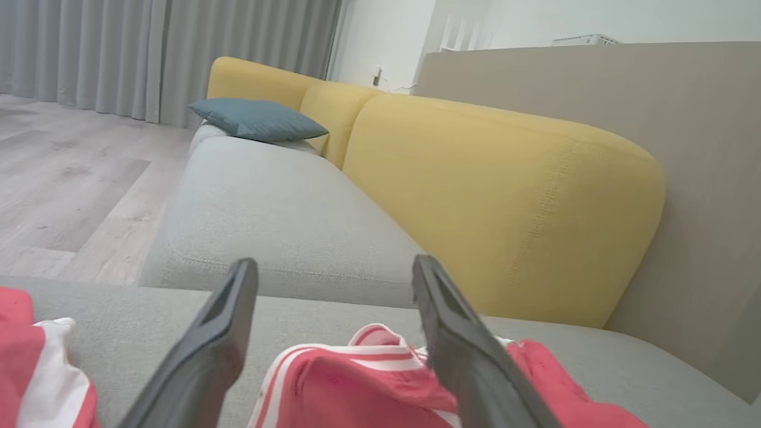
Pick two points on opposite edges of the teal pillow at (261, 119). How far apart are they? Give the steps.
True span: about 62.5 cm
Opposite edges: (191, 109), (327, 130)
Apparent span = sqrt((327 - 191)^2 + (130 - 109)^2) = 138 px
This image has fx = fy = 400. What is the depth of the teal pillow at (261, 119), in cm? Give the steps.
Depth = focal length * true span / apparent span = 400 * 62.5 / 138 = 181.2 cm
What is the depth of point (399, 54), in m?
2.08
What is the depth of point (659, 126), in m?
0.79
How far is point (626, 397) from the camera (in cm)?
43.9
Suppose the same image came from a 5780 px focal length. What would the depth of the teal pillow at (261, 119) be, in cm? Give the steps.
Depth = focal length * true span / apparent span = 5780 * 62.5 / 138 = 2617.8 cm
